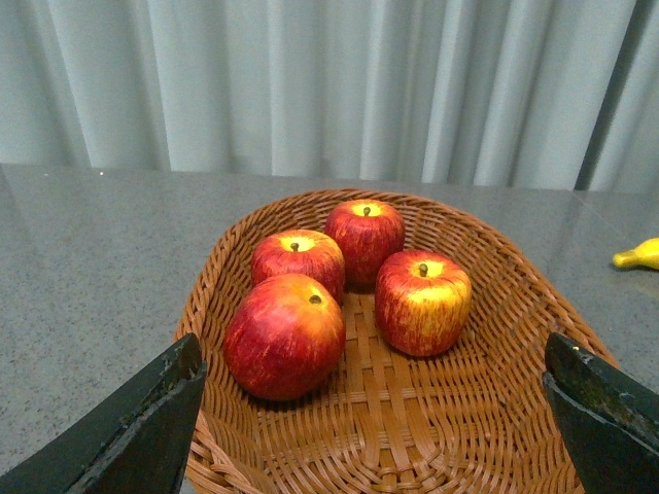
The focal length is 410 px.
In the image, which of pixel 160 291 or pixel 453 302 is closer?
pixel 453 302

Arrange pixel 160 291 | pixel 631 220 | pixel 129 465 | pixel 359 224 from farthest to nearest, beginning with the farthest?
pixel 631 220 → pixel 160 291 → pixel 359 224 → pixel 129 465

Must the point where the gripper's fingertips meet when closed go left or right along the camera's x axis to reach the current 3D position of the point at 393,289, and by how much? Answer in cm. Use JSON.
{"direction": "right", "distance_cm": 3.5}

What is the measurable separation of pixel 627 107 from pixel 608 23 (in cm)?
12.7

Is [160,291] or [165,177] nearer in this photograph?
[160,291]

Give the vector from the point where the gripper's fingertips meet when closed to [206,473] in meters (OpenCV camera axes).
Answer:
(-0.058, 0.066, 0.060)

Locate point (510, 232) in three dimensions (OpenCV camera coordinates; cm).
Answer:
(22.5, -2.6, 51.1)

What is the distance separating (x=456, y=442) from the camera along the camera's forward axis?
0.778 ft

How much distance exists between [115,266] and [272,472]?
0.957ft

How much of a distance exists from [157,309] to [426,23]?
1.708ft

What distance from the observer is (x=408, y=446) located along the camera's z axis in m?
0.23

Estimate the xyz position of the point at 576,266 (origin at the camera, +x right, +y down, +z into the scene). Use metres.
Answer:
(0.269, 0.014, 0.444)

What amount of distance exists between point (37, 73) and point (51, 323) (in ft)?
1.63

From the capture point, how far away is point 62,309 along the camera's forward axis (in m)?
0.35

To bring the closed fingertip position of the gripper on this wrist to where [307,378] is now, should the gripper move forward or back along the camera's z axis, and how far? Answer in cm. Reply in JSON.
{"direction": "forward", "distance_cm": 12.9}

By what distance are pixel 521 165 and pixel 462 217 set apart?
36.1cm

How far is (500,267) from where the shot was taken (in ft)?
1.08

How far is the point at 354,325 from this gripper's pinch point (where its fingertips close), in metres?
0.23

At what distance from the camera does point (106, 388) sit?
0.914ft

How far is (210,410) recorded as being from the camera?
0.662ft

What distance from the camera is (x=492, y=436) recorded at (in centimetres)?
24.1

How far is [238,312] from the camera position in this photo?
0.24 m

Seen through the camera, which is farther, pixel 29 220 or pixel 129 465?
pixel 29 220

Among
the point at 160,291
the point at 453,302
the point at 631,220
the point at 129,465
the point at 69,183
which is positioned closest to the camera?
the point at 129,465

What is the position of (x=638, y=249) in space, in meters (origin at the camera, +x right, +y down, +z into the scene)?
(0.327, -0.004, 0.431)

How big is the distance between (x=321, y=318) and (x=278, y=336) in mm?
27

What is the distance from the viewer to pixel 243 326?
0.755 ft
